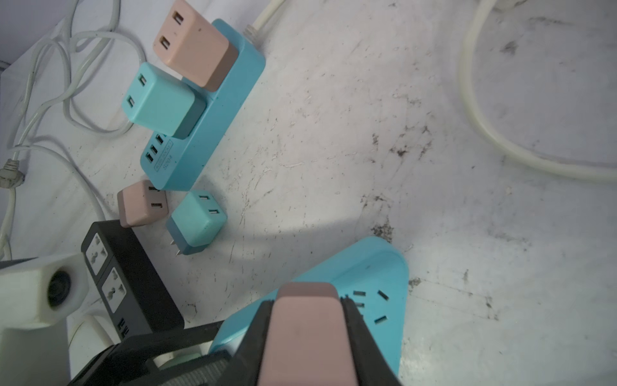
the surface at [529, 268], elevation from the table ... 0 millimetres
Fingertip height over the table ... 86 millimetres
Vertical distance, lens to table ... 175 millimetres
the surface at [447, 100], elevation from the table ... 0 millimetres
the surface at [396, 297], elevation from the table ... 28 millimetres
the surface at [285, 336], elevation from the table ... 111 millimetres
